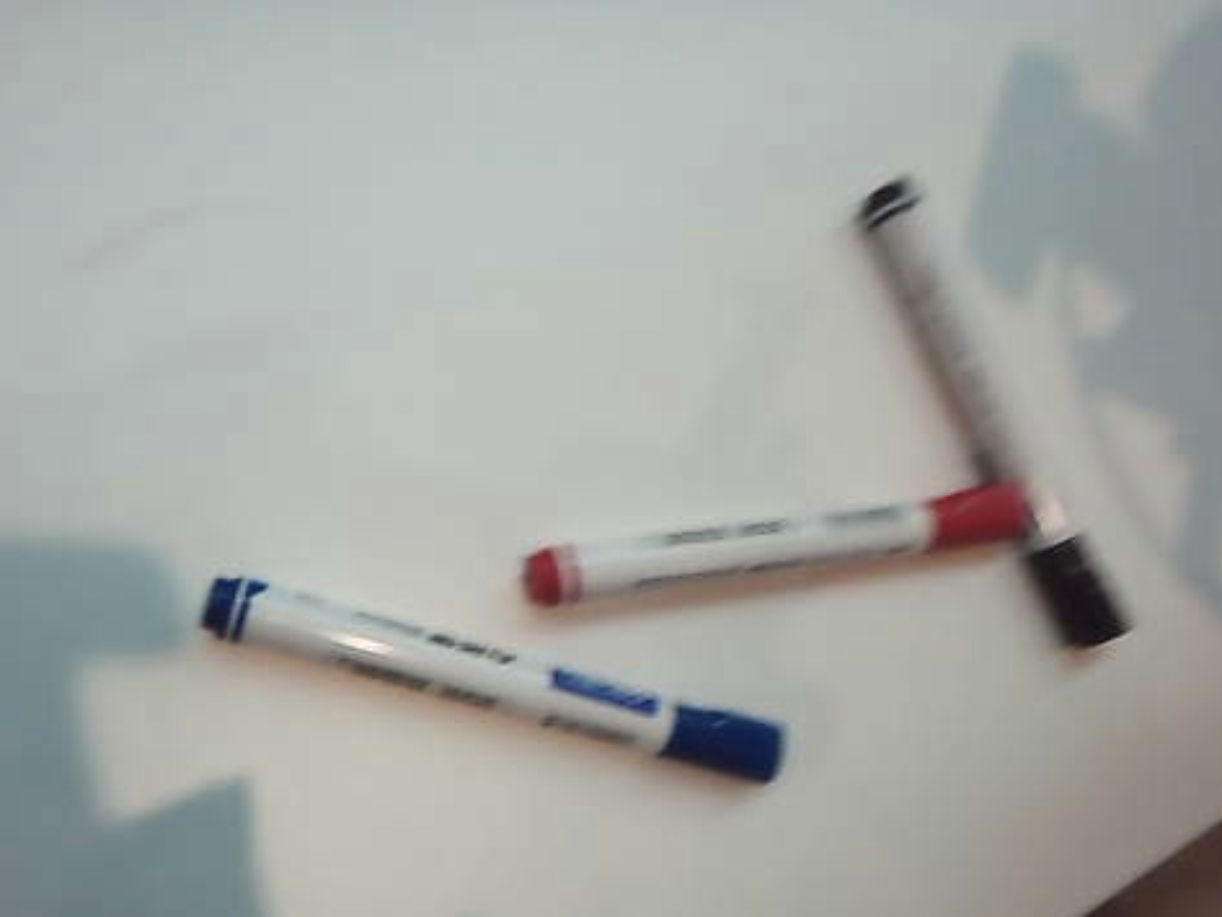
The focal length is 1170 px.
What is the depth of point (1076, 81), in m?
0.381
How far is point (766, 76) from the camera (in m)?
0.343
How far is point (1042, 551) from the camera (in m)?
0.336
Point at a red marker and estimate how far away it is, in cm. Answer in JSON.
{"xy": [985, 515], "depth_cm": 32.6}
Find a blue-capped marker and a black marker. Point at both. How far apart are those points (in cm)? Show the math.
Blue-capped marker: at (412, 657), depth ≈ 27.0 cm
Black marker: at (1078, 595), depth ≈ 33.4 cm
Gap in the image plane ≈ 18.1 cm
Depth gap = 33.4 - 27.0 = 6.4 cm
Distance = √(gap in the image plane² + depth gap²) = √(18.1² + 6.4²) = 19.2 cm
